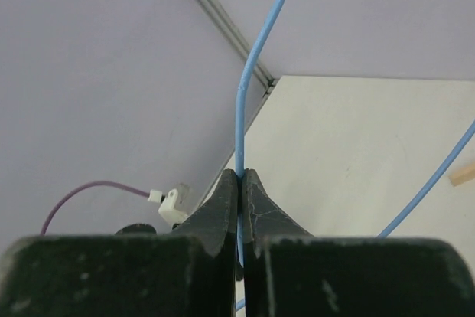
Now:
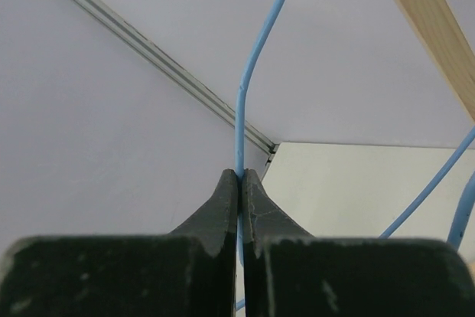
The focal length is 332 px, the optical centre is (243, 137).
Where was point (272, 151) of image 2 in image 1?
[271, 85]
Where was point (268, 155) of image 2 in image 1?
[267, 88]
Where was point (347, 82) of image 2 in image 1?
[379, 1]
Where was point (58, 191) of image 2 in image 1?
[66, 81]
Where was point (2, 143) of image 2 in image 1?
[13, 16]
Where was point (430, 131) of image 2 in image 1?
[441, 59]
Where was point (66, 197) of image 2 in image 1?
[74, 89]
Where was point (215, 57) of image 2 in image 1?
out of view
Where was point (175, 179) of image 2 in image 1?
[180, 94]
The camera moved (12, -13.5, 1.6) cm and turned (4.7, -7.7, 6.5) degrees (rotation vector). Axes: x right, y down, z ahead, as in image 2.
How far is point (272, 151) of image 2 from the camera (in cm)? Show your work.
Match in image 1: (271, 85)
Lens distortion: small
With the camera's turn undone = (271, 85) rotated by (-4.7, 7.7, -6.5) degrees = (312, 106)
Disparity in y = 106 − 151 = -45 px
Pixels from centre = 106 − 137 = -31 px
Depth = (focal length × move down − pixels from centre × move ahead) ÷ disparity = (332 × (-13.5) − (-31) × 1.6) ÷ (-45) = (-4482 − (-49.6)) ÷ (-45) = -4432.4 ÷ (-45) = 98.5 cm
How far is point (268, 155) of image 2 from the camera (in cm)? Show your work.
Match in image 1: (267, 88)
Lens distortion: small
With the camera's turn undone = (267, 88) rotated by (-4.7, 7.7, -6.5) degrees = (308, 110)
Disparity in y = 110 − 155 = -45 px
Pixels from centre = 110 − 137 = -27 px
Depth = (focal length × move down − pixels from centre × move ahead) ÷ disparity = (332 × (-13.5) − (-27) × 1.6) ÷ (-45) = (-4482 − (-43.2)) ÷ (-45) = -4438.8 ÷ (-45) = 98.6 cm
